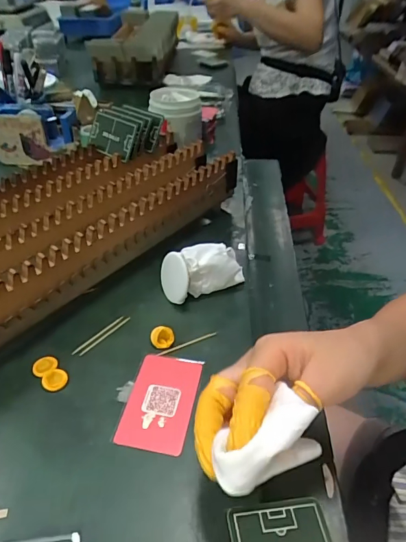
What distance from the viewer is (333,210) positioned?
1.934m

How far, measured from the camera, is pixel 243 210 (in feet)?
1.866

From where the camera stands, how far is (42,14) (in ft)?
4.439

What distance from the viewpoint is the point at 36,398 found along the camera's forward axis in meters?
0.338

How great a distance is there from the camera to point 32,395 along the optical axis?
34.0 cm

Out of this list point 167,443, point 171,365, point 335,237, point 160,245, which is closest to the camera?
point 167,443

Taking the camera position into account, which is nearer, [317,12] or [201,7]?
[317,12]

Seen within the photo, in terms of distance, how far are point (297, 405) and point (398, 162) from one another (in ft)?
7.501

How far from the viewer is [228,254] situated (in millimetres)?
424

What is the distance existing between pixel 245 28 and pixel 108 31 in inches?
16.68

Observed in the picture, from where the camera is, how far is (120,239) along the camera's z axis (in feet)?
1.380

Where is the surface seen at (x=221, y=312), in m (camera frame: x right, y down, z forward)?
(0.020, 0.043, 0.420)

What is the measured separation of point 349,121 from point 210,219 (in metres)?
2.405

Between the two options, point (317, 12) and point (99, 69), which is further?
point (317, 12)

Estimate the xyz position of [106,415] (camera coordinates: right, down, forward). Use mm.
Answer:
(-79, 118, 328)

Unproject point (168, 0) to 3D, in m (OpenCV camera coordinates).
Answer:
(-0.125, -0.974, 1.441)

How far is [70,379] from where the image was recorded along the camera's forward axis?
352 mm

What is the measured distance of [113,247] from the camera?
0.418 m

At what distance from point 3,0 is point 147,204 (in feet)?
3.922

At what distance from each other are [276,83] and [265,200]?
2.822 ft

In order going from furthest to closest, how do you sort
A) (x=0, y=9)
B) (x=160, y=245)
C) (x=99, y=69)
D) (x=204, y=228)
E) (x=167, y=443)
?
(x=0, y=9) > (x=99, y=69) > (x=204, y=228) > (x=160, y=245) > (x=167, y=443)

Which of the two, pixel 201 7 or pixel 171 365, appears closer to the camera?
pixel 171 365

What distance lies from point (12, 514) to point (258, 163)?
57.9 centimetres
